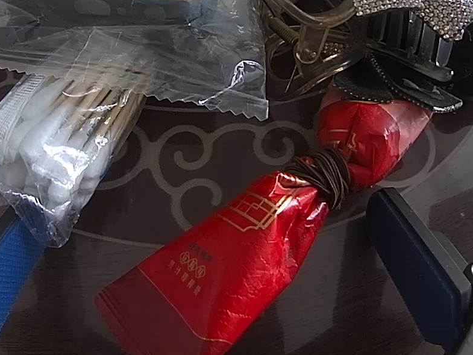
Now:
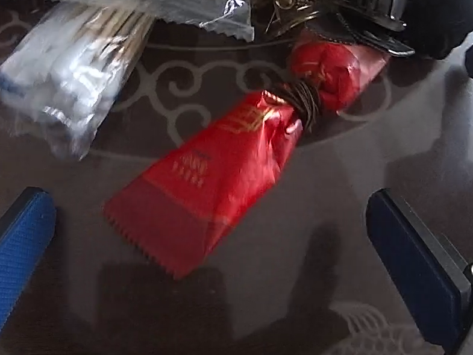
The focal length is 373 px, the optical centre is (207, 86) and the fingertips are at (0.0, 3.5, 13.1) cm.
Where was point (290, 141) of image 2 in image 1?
[312, 229]
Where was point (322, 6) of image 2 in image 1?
[354, 52]
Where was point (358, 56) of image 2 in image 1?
[397, 116]
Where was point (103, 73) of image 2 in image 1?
[84, 152]
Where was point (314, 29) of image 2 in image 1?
[344, 85]
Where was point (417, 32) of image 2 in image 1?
[465, 75]
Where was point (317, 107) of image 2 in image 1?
[347, 184]
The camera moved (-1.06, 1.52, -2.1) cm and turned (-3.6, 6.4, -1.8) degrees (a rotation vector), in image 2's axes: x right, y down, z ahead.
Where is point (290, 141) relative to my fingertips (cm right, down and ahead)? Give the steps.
In image 1: (312, 229)
Lens distortion: too large to triangulate
Depth ~ 11.8 cm
Right of the camera = (x - centre x) * depth / focal length = (290 - 207) * 11.8 / 373 = 2.6 cm
Down from the camera = (y - centre y) * depth / focal length = (141 - 86) * 11.8 / 373 = 1.7 cm
From the fingertips = (right, down, depth) - fingertips = (2.6, 1.7, 11.8) - (0.0, 3.5, 13.1) = (2.6, -1.8, -1.3) cm
If I closed now, would that point be between the fingertips? no
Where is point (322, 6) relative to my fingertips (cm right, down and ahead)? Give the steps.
In image 1: (354, 52)
Lens distortion: too large to triangulate
Depth ~ 14.6 cm
Right of the camera ~ 4.7 cm
Down from the camera ~ -3.3 cm
From the fingertips = (right, down, depth) - fingertips = (4.7, -3.3, 14.6) - (0.0, 3.5, 13.1) = (4.7, -6.8, 1.5) cm
If I closed now, would that point be between the fingertips? no
